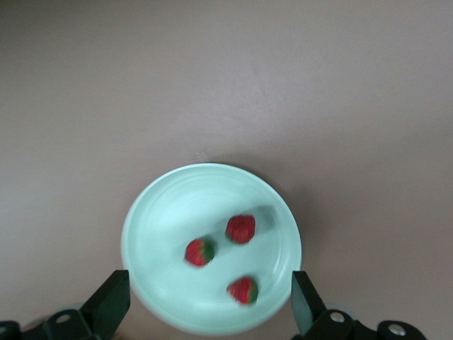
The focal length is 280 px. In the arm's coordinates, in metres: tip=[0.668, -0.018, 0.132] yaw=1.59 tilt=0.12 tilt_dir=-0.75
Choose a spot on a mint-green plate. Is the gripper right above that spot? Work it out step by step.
Mint-green plate: pixel (189, 205)
Going straight down, the gripper lands at: (230, 204)
Error right in the picture ~ -0.048 m
Error up in the picture ~ 0.000 m
Picture right, in the arm's axes = (cos(yaw), sin(yaw)) = (cos(1.59), sin(1.59)) = (-0.019, 1.000)
Picture up, in the arm's axes = (-sin(yaw), cos(yaw)) = (-1.000, -0.019)
Move = error right * picture right + error up * picture up = -0.048 * (-0.019, 1.000) + 0.000 * (-1.000, -0.019) = (0.001, -0.048) m
Target = tip + move = (0.668, -0.018) + (0.001, -0.048) = (0.669, -0.066) m
Distance to move = sqrt(0.001**2 + (-0.048)**2) = 0.048 m
Lined up (within 0.02 m)? 0.048 >= 0.02, so no
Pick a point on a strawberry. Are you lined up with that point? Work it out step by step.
Strawberry: pixel (239, 231)
Going straight down, the gripper lands at: (230, 204)
Error right in the picture ~ 0.011 m
Error up in the picture ~ -0.023 m
Picture right, in the arm's axes = (cos(yaw), sin(yaw)) = (cos(1.59), sin(1.59)) = (-0.019, 1.000)
Picture up, in the arm's axes = (-sin(yaw), cos(yaw)) = (-1.000, -0.019)
Move = error right * picture right + error up * picture up = 0.011 * (-0.019, 1.000) + (-0.023) * (-1.000, -0.019) = (0.023, 0.011) m
Target = tip + move = (0.668, -0.018) + (0.023, 0.011) = (0.691, -0.007) m
Distance to move = sqrt(0.023**2 + 0.011**2) = 0.025 m
Lined up (within 0.02 m)? 0.025 >= 0.02, so no
